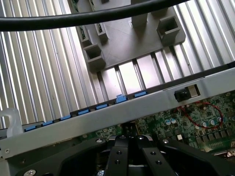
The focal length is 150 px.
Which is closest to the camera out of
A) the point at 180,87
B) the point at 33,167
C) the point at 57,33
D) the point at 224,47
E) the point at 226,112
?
the point at 33,167

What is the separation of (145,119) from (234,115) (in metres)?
0.152

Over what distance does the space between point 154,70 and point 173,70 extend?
0.120 feet

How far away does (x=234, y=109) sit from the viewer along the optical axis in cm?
24.7

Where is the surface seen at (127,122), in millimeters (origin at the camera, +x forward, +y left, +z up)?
(120, -8, -27)

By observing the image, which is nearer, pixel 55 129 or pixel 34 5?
pixel 55 129

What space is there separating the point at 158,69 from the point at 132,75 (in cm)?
5.4

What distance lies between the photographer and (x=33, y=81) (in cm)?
32.0

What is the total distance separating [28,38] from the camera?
33.4cm

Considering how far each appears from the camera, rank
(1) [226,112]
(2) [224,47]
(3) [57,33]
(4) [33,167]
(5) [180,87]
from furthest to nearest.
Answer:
(3) [57,33] → (2) [224,47] → (1) [226,112] → (5) [180,87] → (4) [33,167]

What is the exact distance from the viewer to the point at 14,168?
13.6cm

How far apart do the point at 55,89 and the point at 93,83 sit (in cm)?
8.3

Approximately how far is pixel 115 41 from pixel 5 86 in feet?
0.884

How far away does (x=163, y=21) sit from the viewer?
257mm

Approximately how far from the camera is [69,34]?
1.057ft

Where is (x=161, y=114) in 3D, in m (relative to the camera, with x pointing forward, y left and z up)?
(0.262, -0.080, -0.046)

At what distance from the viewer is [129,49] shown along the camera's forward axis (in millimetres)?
296

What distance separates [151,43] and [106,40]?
9.3cm

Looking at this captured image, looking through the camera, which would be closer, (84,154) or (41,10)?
(84,154)

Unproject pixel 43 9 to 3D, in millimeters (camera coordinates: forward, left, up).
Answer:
(336, 174, 189)

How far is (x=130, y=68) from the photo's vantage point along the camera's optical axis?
0.297m

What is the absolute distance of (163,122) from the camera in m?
0.260
